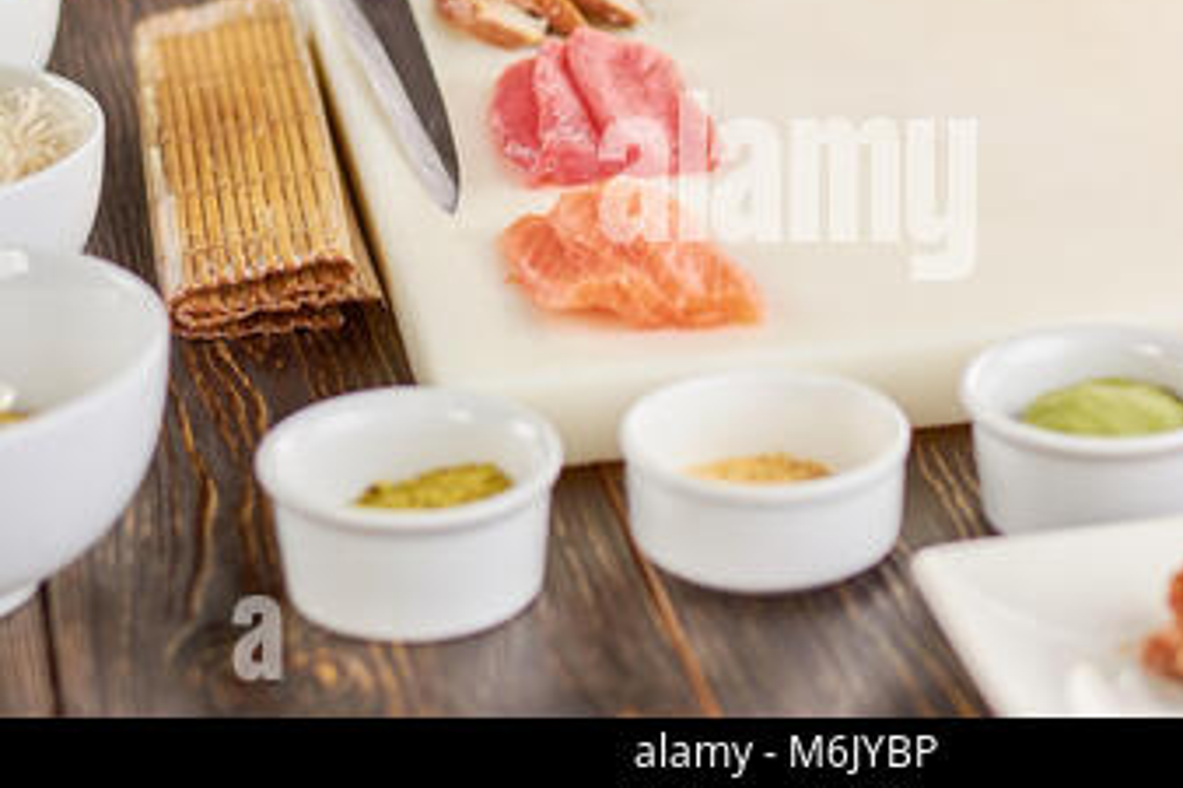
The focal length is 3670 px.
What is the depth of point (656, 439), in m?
1.099
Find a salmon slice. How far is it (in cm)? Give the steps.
Pixel: (628, 260)
Edges: (505, 232), (757, 295)
Apparent size = √((757 - 505)² + (295 - 232)²) = 260 px
Physical size ≈ 8.3 cm
Depth = focal length × physical size / apparent size = 3670 × 8.3 / 260 = 117.2 cm
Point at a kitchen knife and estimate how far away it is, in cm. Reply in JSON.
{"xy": [383, 5], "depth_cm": 139.7}
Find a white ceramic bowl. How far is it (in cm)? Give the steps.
Pixel: (411, 544)
Edges: (274, 509), (547, 516)
Apparent size = √((547 - 274)² + (516 - 509)²) = 273 px
Physical size ≈ 7.9 cm
Depth = focal length × physical size / apparent size = 3670 × 7.9 / 273 = 106.2 cm
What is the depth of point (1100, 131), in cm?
130.8
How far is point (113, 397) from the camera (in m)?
1.031
